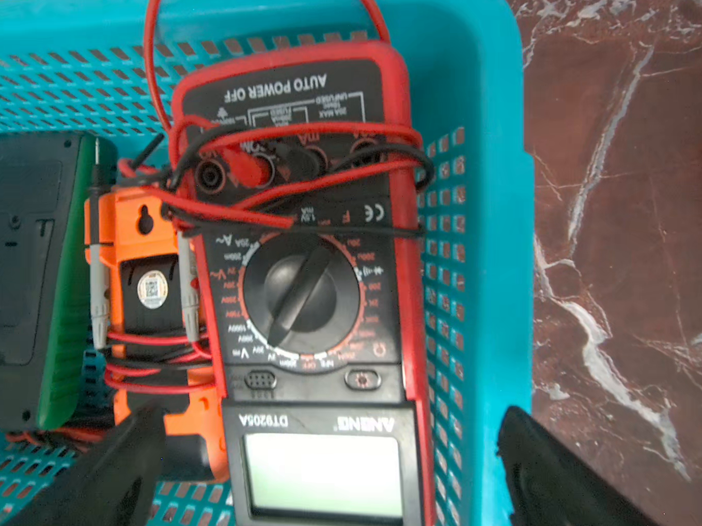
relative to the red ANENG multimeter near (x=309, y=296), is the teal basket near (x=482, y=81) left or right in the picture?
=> right
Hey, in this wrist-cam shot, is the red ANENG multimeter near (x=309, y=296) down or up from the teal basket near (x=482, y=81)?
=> down
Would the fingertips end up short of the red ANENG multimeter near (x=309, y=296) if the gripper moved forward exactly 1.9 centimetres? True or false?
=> true
